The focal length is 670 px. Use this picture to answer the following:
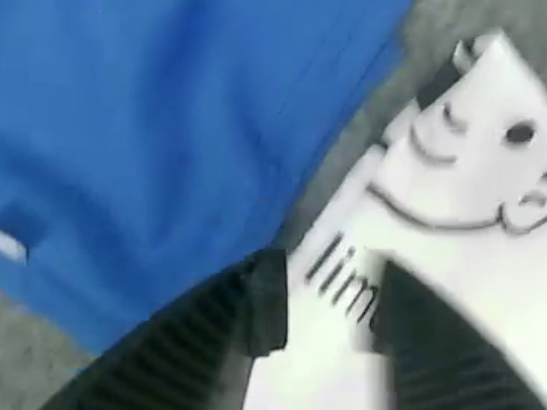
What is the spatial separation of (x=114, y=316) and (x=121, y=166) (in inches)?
1.86

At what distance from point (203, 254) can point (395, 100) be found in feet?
0.271

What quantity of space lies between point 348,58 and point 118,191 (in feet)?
0.275

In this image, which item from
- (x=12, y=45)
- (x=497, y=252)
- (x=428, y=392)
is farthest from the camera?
(x=497, y=252)

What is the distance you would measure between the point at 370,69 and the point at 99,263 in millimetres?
105

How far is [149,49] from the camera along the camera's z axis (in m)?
0.204

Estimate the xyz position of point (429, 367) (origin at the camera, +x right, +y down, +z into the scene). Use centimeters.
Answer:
(2.3, 2.4, 9.9)

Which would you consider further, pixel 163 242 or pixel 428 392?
pixel 163 242

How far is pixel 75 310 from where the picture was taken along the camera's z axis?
21.7 cm

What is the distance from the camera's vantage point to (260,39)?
0.690ft

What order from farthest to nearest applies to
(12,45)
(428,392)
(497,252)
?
1. (497,252)
2. (12,45)
3. (428,392)

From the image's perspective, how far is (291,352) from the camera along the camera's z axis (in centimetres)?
22.3

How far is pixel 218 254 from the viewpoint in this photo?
0.223m

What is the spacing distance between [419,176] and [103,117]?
0.103m

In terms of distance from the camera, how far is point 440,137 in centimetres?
21.9

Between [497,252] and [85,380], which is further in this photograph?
[497,252]

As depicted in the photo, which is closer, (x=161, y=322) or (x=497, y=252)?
(x=161, y=322)

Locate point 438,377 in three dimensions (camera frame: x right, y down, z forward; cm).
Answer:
(2.4, 2.5, 9.7)

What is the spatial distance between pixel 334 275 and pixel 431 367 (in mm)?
119

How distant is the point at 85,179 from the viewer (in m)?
0.210

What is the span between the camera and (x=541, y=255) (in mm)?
240

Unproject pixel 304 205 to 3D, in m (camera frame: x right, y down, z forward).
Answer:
(0.011, 0.000, 0.231)

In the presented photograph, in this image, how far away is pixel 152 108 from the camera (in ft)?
0.689
